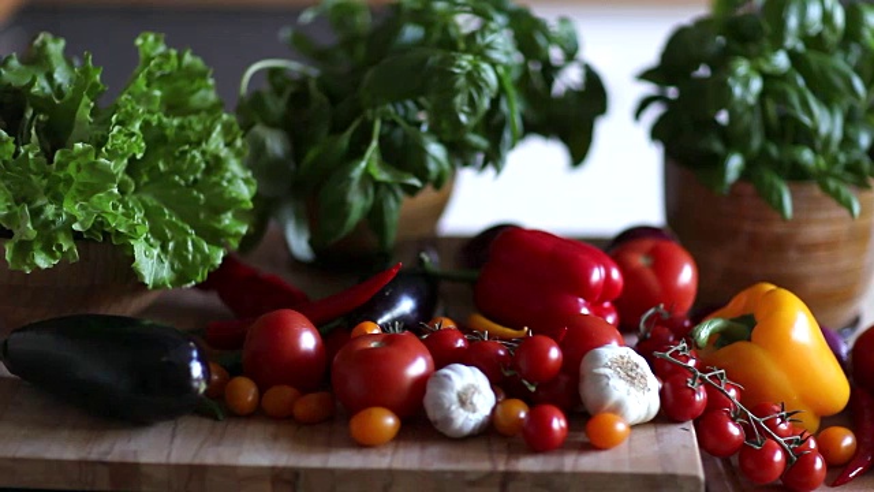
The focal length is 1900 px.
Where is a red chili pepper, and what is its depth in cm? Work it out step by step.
Position in the image: (307, 309)
Opposite edges: (206, 342), (399, 271)
Size in the image = sqrt((399 - 206)^2 + (342 - 271)^2) = 206 px
Physical size ≈ 13.7 cm
Depth = focal length * physical size / size in the image = 1900 * 13.7 / 206 = 126.4 cm
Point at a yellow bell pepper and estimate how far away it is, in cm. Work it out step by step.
Position in the image: (774, 353)
Opposite edges: (719, 309), (843, 409)
Size in the image = sqrt((843 - 719)^2 + (409 - 309)^2) = 159 px
Physical size ≈ 10.3 cm
Depth = focal length * physical size / size in the image = 1900 * 10.3 / 159 = 123.1 cm
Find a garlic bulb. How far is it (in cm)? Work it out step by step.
Position in the image: (619, 384)
Opposite edges: (583, 360), (657, 412)
Size in the image = sqrt((657 - 583)^2 + (412 - 360)^2) = 90 px
Physical size ≈ 5.4 cm
Depth = focal length * physical size / size in the image = 1900 * 5.4 / 90 = 114.0 cm
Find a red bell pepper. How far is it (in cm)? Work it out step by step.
Position in the image: (545, 282)
Opposite edges: (477, 279), (622, 284)
Size in the image = sqrt((622 - 477)^2 + (284 - 279)^2) = 145 px
Physical size ≈ 9.9 cm
Depth = focal length * physical size / size in the image = 1900 * 9.9 / 145 = 129.7 cm
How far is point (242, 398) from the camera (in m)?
1.167
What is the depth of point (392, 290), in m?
1.277
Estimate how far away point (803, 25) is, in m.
1.331
